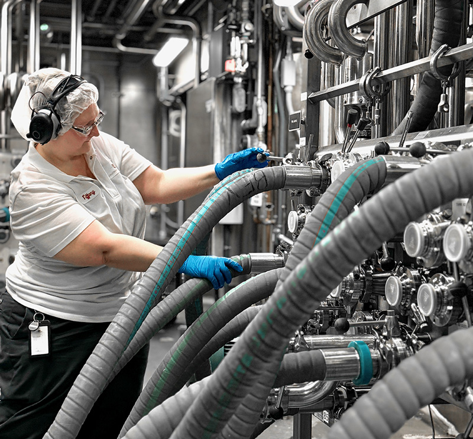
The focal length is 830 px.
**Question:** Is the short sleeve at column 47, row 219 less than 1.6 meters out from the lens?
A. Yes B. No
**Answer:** B.

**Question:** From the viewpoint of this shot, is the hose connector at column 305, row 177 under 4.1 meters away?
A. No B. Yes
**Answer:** B.

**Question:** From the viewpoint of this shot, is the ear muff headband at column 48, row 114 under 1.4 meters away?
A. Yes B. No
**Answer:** B.

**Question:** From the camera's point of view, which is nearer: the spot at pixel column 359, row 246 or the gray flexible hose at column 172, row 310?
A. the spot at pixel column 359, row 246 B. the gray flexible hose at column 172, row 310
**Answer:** A.

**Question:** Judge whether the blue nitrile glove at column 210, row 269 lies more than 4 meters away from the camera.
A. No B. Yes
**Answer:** A.

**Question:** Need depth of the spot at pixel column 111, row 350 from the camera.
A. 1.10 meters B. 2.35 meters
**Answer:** B.

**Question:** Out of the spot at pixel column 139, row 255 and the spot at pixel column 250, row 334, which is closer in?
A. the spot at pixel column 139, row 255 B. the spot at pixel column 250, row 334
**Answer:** B.

